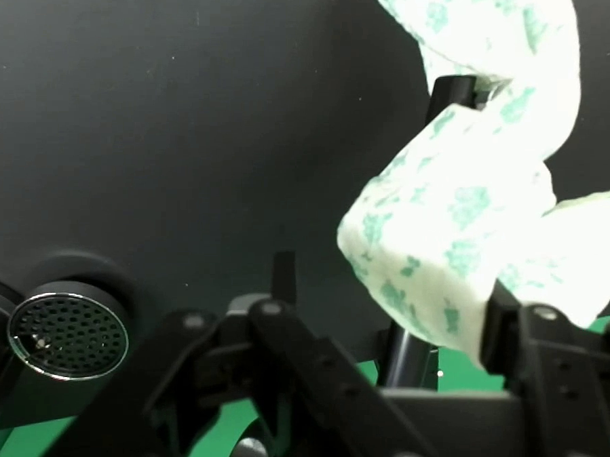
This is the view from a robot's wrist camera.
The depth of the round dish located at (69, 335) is 38 centimeters.
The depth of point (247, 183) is 37 centimeters.
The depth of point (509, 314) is 13 centimeters.
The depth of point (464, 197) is 15 centimeters.
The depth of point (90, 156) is 34 centimeters.
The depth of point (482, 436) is 9 centimeters.
